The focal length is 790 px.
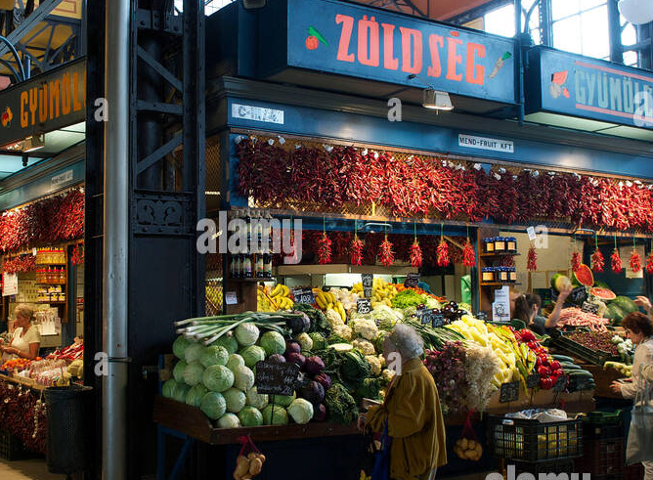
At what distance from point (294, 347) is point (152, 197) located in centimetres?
160

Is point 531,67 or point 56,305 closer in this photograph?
point 531,67

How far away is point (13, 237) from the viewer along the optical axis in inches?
466

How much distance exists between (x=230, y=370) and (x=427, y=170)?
448cm

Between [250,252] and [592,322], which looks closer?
[250,252]

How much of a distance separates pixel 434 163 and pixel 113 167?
455 centimetres

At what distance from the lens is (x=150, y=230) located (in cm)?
606

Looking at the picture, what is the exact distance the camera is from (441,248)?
369 inches

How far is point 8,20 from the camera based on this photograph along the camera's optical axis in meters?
11.7

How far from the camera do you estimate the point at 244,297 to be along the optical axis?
738 cm

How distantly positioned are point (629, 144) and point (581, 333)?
12.6 ft

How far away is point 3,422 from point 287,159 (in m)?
4.71

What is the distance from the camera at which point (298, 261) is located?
26.9ft

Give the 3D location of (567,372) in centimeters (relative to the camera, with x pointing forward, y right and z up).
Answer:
(747, 219, -123)

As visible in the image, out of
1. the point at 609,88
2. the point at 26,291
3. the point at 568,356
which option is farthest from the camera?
the point at 26,291

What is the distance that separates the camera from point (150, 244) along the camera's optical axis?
608 cm

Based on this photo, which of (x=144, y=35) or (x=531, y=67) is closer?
(x=144, y=35)

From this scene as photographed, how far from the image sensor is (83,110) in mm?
7001

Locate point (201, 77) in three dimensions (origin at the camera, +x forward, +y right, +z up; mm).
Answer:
(6554, -1036, 1333)

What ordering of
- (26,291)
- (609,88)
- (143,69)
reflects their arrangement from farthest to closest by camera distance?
(26,291) → (609,88) → (143,69)

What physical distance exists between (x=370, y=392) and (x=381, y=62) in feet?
11.4

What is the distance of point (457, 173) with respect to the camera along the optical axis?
9526 millimetres

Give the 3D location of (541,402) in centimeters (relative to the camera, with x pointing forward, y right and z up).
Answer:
(713, 187, -144)
